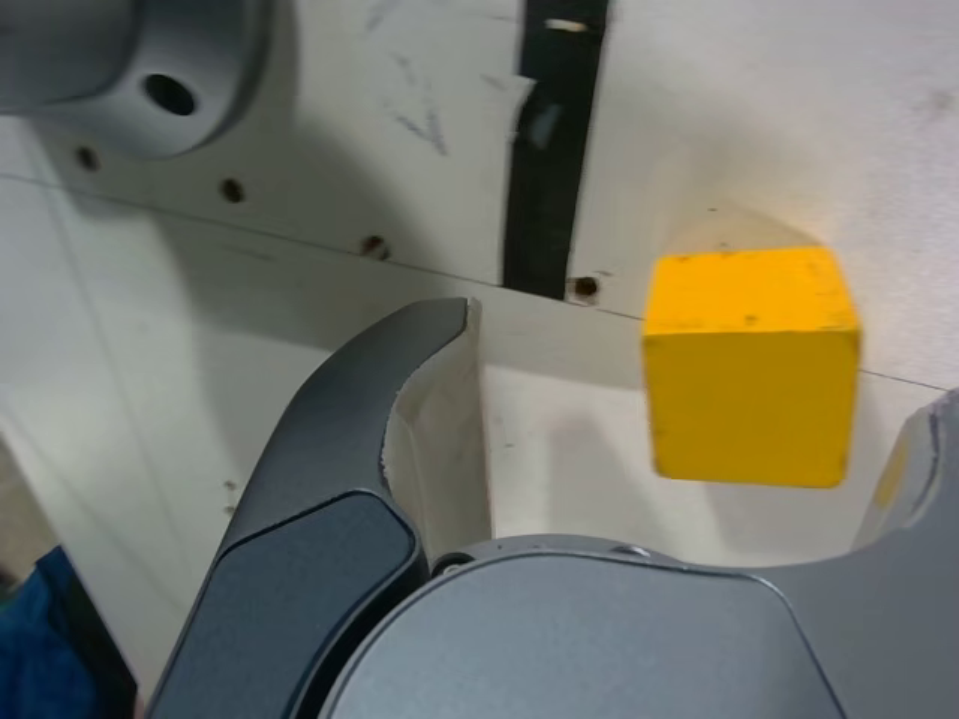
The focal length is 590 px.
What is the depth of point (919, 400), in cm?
15.1
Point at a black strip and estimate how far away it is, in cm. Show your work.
Pixel: (553, 167)
Opposite edges: (513, 141), (585, 150)
Size in pixels = sqrt((585 - 513)^2 + (150 - 141)^2) = 73 px
Actual size: about 1.8 cm
Distance = focal length * actual size / size in pixels = 590 * 1.8 / 73 = 14.5 cm
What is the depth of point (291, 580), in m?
0.065
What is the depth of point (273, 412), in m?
0.241
